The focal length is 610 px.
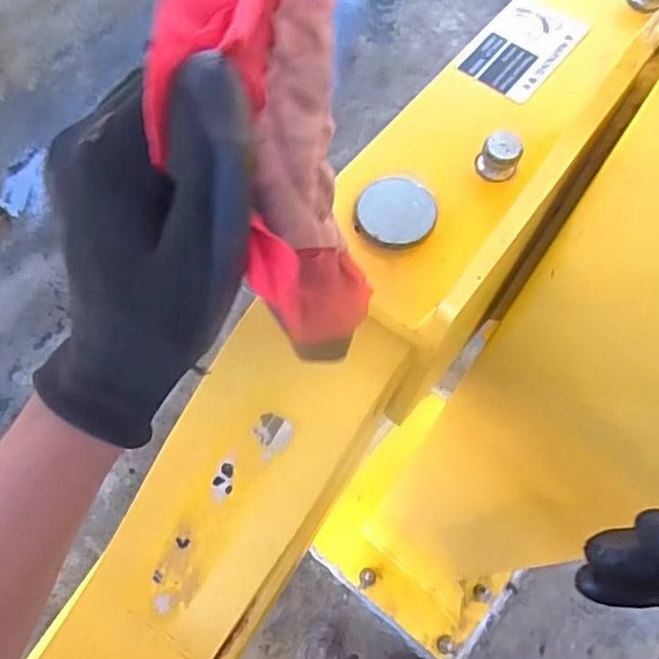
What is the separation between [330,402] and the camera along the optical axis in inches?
13.19

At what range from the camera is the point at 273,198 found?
22.7 cm

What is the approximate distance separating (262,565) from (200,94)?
241 millimetres

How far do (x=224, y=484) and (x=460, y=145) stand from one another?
24.6cm

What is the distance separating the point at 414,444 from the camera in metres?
1.375

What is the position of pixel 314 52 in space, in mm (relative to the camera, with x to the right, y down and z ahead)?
(-6, -110, 244)

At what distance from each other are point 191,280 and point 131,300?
0.083 feet

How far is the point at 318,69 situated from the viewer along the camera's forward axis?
0.248 metres

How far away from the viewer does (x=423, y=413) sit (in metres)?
1.357

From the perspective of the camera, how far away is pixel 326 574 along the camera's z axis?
54.28 inches

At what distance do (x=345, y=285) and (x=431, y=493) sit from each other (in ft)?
3.840

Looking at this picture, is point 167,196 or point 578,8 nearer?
point 167,196

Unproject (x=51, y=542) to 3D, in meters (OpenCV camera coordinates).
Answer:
(-0.120, 0.092, 0.252)

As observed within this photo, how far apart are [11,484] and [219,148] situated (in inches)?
6.29

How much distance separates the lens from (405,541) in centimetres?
137.2

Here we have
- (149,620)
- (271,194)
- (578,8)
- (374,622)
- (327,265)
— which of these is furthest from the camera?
(374,622)

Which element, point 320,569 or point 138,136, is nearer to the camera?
point 138,136

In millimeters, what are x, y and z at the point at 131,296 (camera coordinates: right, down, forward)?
(-72, -12, 216)

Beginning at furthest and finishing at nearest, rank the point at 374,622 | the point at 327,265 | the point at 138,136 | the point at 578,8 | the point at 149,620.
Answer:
the point at 374,622, the point at 578,8, the point at 149,620, the point at 327,265, the point at 138,136

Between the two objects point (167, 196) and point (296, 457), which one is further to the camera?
point (296, 457)

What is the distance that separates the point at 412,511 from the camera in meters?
1.370

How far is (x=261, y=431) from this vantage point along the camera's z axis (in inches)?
13.22

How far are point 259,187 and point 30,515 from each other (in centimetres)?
16.2
